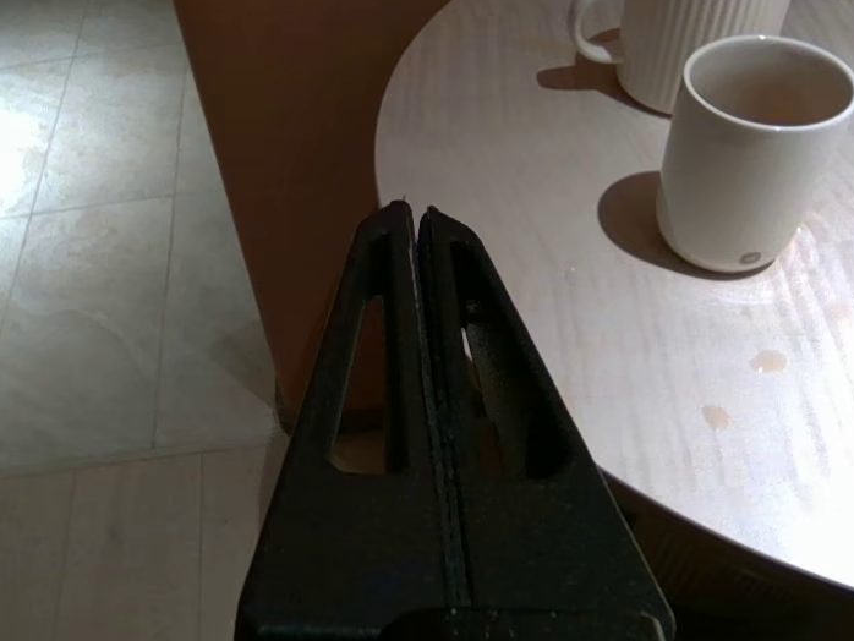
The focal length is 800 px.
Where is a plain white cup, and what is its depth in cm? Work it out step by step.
Pixel: (768, 97)
Edges: (690, 262), (792, 40)
Apparent size = sqrt((792 - 690)**2 + (262 - 40)**2) = 244 px
Physical size ~ 12.4 cm
Depth = focal length * physical size / apparent size = 800 * 12.4 / 244 = 40.7 cm
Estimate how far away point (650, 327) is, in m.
0.422
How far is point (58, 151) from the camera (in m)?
1.768
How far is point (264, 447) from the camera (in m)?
1.248
